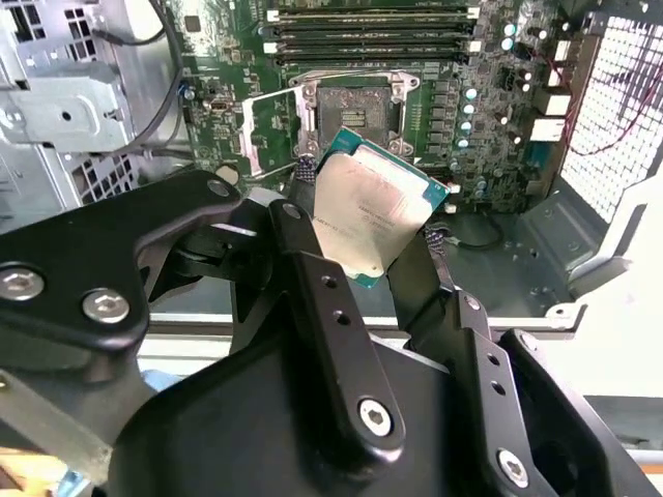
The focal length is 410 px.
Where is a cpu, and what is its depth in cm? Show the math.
Pixel: (376, 211)
Edge pixels: (315, 181), (410, 239)
Span in the image = √((410 − 315)² + (239 − 181)²) = 111 px
Real span ≈ 4.1 cm
Depth = focal length × real span ÷ span in the image = 410 × 4.1 ÷ 111 = 15.1 cm
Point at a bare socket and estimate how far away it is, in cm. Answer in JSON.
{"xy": [349, 108], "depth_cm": 33.4}
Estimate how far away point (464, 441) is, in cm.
7.3
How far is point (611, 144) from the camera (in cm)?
25.3
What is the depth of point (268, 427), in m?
0.061
